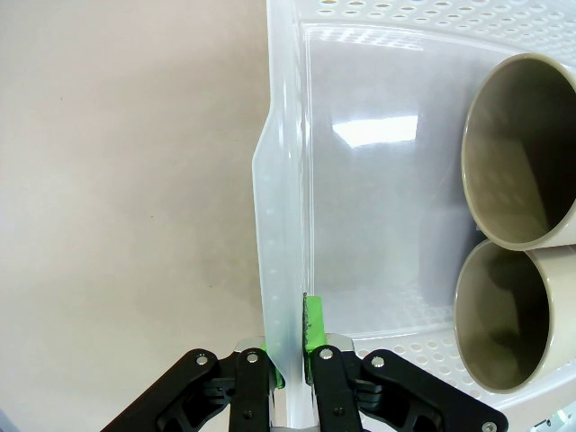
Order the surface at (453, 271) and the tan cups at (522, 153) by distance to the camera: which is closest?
the tan cups at (522, 153)

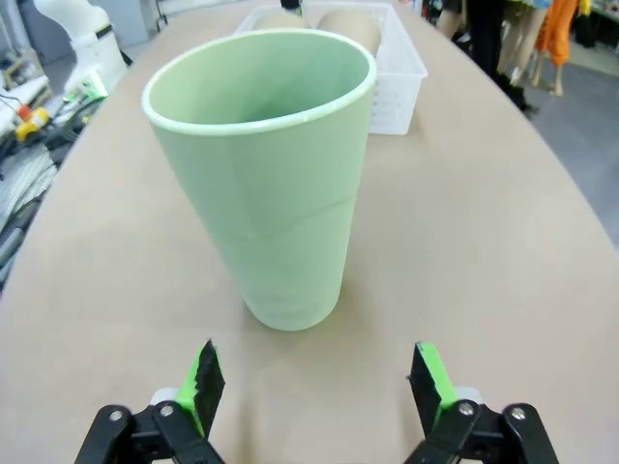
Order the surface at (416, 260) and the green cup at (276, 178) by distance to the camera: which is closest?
the green cup at (276, 178)

